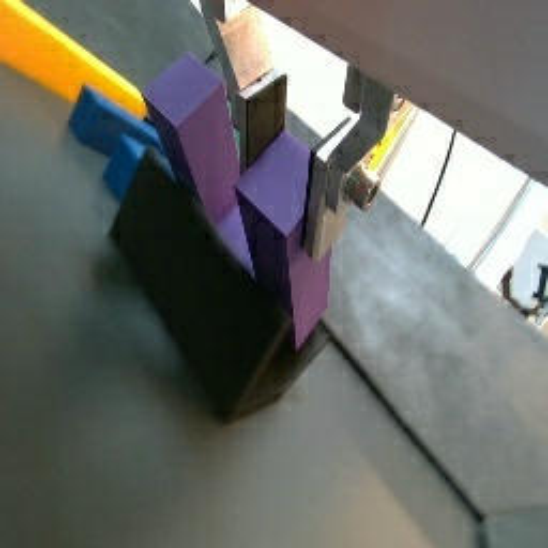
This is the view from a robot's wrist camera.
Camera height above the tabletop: 89 mm
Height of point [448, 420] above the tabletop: 31 mm
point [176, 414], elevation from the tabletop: 0 mm
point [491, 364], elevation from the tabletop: 88 mm
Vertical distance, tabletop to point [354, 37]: 114 mm
